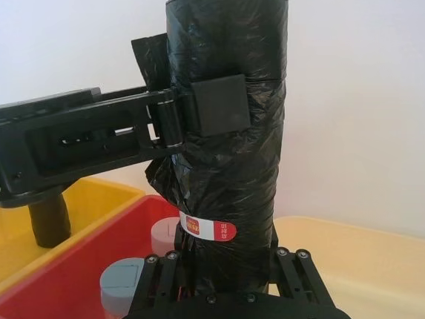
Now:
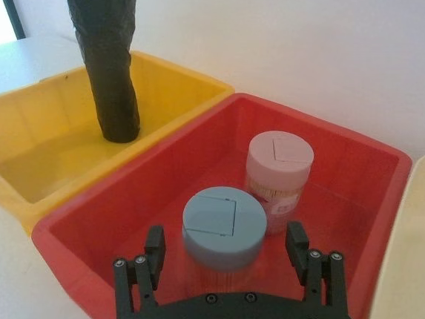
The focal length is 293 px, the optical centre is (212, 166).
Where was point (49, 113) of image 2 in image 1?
out of view
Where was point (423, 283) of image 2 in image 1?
hidden
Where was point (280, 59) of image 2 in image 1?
hidden
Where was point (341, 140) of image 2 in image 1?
hidden
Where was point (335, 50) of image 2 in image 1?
hidden
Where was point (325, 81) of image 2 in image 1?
hidden
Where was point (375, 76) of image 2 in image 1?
hidden
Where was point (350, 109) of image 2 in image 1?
hidden
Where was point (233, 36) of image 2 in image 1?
hidden
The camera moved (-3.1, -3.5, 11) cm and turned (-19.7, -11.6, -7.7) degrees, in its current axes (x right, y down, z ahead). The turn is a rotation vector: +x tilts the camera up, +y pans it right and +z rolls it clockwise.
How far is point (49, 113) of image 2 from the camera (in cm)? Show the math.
In image 1: out of view, so can't triangulate
Estimated depth ≈ 35.5 cm
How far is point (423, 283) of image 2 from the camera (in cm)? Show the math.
In image 1: hidden, so can't triangulate
Estimated depth ≈ 23.0 cm
